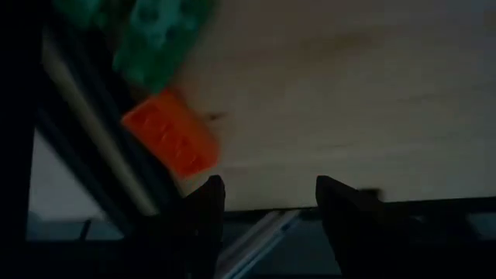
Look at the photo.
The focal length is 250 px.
Operator: Seen from the wrist camera, should the robot steer its gripper right or left to approach the orange brick @ [171, 139]?
Robot: left
Operator: For someone facing the lens head-on, which arm, right or left, could reach the orange brick @ [171, 139] without crossing their body?
Robot: right
Operator: Which border of the image, left or right, is farther from the green brick @ [156, 39]?
Robot: right
